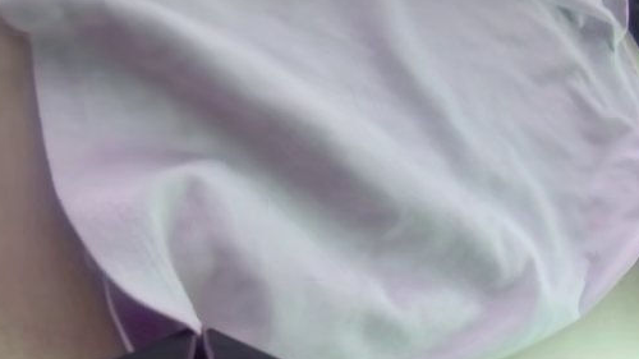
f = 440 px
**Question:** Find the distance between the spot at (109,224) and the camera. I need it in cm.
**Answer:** 11.3 centimetres

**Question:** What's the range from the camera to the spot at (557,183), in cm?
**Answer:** 26.4 centimetres

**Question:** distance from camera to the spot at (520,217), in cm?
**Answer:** 23.0 centimetres

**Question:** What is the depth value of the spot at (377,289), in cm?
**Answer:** 16.0 centimetres

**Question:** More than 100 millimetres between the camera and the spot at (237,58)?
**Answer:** yep

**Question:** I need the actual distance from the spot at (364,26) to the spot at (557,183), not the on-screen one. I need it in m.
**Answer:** 0.165 metres

